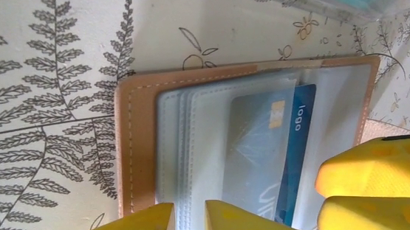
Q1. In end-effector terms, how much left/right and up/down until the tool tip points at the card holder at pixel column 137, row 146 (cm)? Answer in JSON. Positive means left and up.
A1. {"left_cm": 2, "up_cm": 2}

